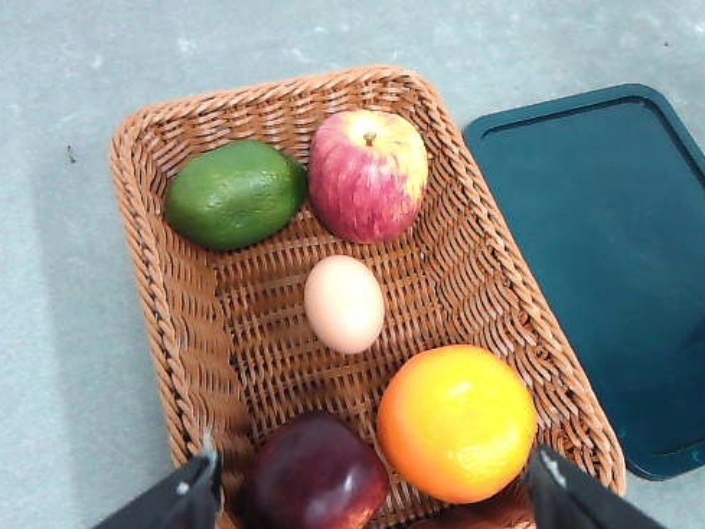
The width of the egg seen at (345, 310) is 43 millimeters.
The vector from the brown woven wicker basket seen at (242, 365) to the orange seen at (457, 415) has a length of 133 millimeters.
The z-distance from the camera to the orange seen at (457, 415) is 302 millimeters.
